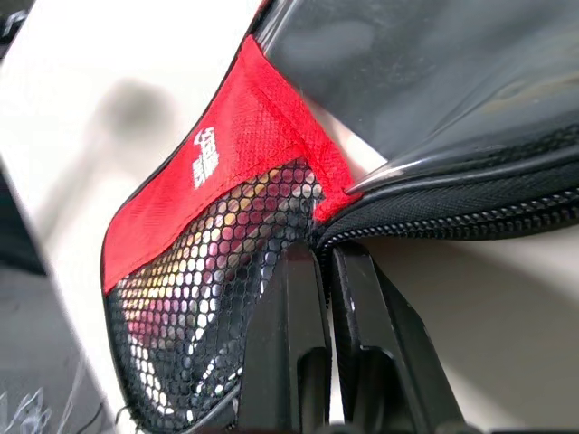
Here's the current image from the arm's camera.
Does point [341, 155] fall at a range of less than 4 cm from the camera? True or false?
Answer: false
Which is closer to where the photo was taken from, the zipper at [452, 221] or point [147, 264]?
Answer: zipper at [452, 221]
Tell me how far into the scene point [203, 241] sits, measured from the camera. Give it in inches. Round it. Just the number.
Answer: 5
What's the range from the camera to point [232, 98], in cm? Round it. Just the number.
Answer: 13
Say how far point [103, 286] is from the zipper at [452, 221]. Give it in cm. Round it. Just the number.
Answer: 14
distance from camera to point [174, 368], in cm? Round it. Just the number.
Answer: 12
